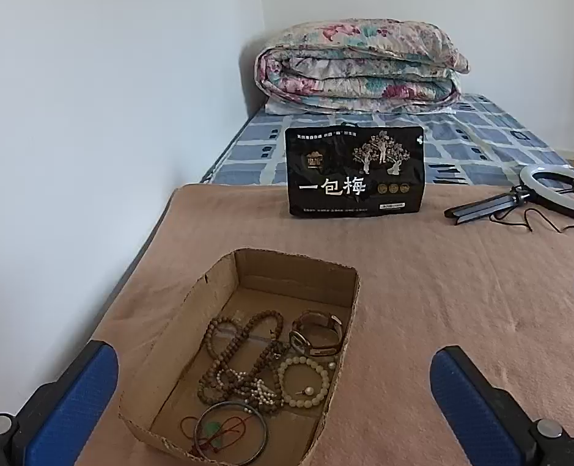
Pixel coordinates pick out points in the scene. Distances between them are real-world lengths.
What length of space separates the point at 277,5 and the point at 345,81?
627 mm

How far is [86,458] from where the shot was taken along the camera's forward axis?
0.290m

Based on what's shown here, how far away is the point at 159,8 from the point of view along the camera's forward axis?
61.1 centimetres

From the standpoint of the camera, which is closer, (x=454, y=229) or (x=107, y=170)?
(x=107, y=170)

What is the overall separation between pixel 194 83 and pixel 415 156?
0.526 m

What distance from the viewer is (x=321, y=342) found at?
0.407 metres

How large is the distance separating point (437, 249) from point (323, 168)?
225 millimetres

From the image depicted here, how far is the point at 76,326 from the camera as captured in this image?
430 mm

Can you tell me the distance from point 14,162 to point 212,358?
12.31 inches

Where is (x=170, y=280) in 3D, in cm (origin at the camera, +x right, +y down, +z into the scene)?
(-16.8, 6.8, 52.8)

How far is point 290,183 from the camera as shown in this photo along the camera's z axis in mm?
614

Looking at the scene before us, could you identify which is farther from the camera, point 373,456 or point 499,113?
point 499,113

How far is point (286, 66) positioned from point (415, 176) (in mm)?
782

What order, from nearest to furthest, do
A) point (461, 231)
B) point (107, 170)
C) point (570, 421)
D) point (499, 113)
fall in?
point (570, 421) < point (107, 170) < point (461, 231) < point (499, 113)

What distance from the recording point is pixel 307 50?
113.4 centimetres

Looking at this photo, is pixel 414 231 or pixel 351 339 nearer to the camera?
pixel 351 339

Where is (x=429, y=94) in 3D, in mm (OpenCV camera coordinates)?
(497, -481, 1186)

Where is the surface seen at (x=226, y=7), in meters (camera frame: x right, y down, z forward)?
(-0.178, -0.693, 1.000)

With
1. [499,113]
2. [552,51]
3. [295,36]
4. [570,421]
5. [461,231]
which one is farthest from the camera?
[552,51]

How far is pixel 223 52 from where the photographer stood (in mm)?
1004

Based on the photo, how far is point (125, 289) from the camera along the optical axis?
1.664 ft

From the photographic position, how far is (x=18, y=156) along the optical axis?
1.086 feet

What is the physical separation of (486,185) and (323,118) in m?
0.642
